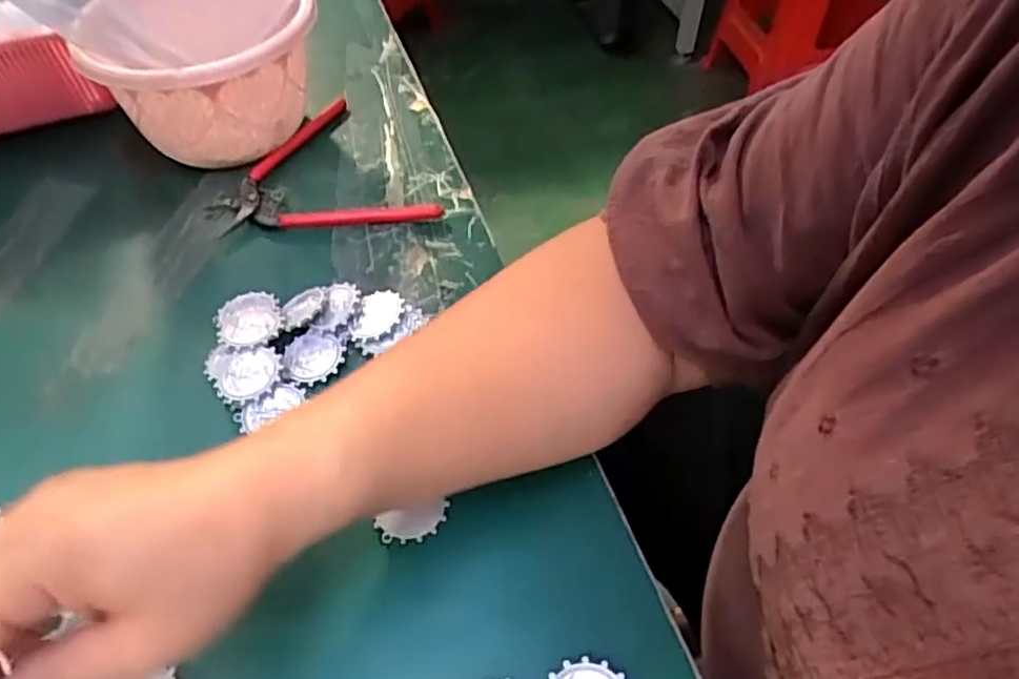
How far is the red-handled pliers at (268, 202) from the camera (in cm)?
47.5
